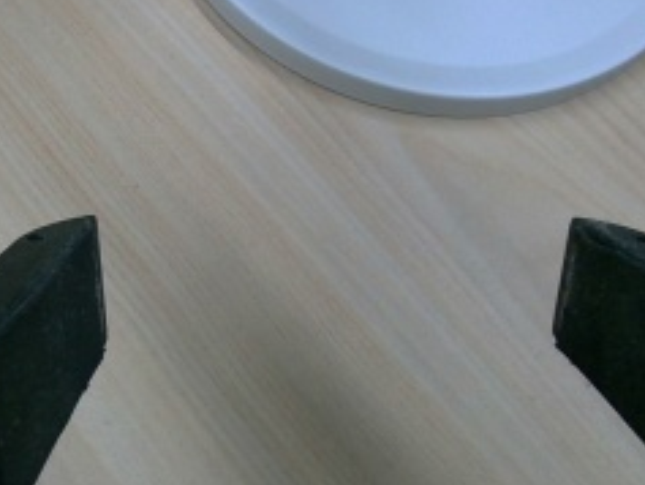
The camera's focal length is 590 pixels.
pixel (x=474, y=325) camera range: 7 inches
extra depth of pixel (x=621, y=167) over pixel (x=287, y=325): 1 inch
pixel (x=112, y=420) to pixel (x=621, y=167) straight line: 7 inches
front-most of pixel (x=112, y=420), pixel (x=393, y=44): pixel (x=112, y=420)
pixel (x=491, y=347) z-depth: 7 inches
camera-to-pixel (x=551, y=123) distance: 8 inches
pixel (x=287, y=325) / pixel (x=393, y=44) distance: 4 inches
